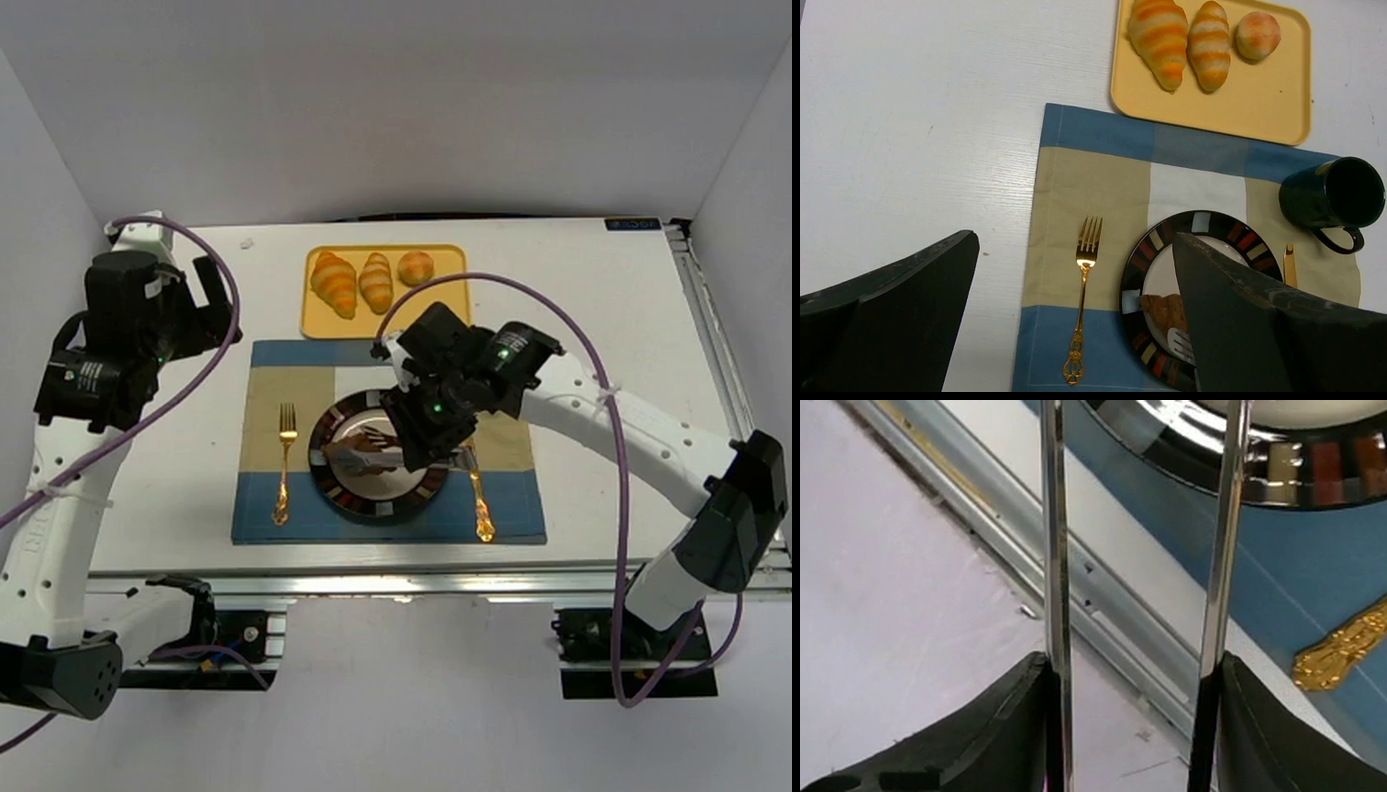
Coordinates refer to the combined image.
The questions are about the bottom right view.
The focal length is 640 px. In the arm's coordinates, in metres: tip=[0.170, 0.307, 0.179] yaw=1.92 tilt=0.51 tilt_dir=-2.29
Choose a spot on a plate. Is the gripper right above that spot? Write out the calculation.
Plate: at (1327, 477)
Where the gripper would land: (1236, 495)
Offset right in the image: about 0.037 m
Offset up in the image: about 0.010 m
Image right, in the arm's axes = (cos(yaw), sin(yaw)) = (cos(1.92), sin(1.92)) = (-0.342, 0.940)
Image up, in the arm's axes = (-sin(yaw), cos(yaw)) = (-0.940, -0.342)
Move = offset right * image right + offset up * image up = 0.037 * (-0.342, 0.940) + 0.010 * (-0.940, -0.342) = (-0.022, 0.031) m
Goal = tip + move = (0.170, 0.307) + (-0.022, 0.031) = (0.148, 0.338) m
Distance to move = sqrt((-0.022)^2 + 0.031^2) = 0.038 m
Lined up (within 0.02 m)? 0.038 >= 0.02, so no
